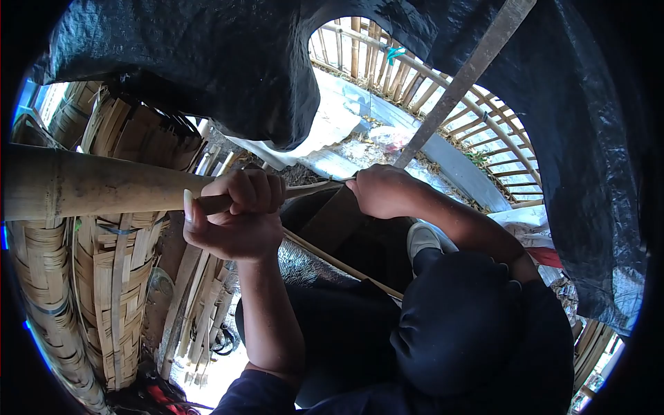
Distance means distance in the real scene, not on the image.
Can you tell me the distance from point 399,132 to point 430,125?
0.355m

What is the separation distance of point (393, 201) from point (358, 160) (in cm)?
79.3

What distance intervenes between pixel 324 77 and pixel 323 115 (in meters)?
0.264

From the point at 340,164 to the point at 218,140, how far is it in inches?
30.37

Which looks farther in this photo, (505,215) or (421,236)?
(505,215)

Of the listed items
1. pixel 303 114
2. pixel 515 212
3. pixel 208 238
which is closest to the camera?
pixel 208 238

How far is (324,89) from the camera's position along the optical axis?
1.094 meters

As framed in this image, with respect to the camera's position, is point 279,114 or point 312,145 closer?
point 279,114

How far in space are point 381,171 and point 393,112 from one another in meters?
0.856

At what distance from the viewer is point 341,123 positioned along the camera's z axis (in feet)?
3.498

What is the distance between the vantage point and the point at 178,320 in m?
0.455

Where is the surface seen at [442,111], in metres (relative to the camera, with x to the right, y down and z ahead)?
(0.345, -0.278, 0.544)

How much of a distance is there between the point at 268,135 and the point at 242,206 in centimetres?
52.4

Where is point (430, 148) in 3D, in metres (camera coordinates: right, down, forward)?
(0.524, -0.277, 1.000)

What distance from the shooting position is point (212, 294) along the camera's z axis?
1.393ft

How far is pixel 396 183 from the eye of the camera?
272 millimetres

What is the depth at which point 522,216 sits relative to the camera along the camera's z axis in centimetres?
68.9

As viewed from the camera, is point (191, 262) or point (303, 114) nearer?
point (191, 262)

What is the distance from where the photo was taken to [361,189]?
31.4cm

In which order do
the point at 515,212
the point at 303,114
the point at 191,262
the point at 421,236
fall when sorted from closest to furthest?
the point at 191,262 → the point at 421,236 → the point at 303,114 → the point at 515,212

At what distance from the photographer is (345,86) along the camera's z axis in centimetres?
99.3

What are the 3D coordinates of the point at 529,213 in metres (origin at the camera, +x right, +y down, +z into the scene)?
(0.927, 0.052, 0.654)

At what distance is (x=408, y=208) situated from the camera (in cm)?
25.4
